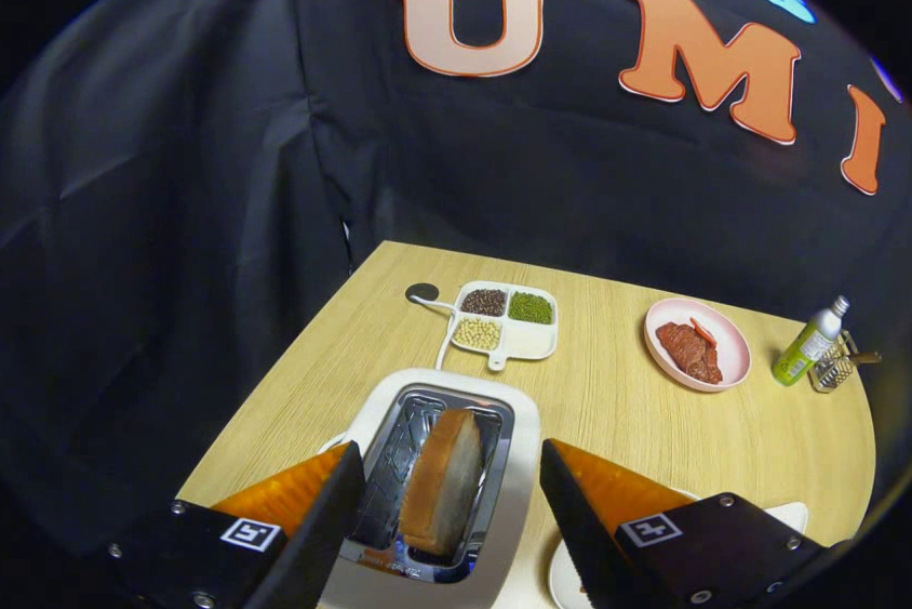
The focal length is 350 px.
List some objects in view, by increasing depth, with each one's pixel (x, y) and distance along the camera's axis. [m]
- bread slice: [444, 478], 0.134 m
- pink bowl: [734, 353], 0.456 m
- white divided tray: [525, 341], 0.479 m

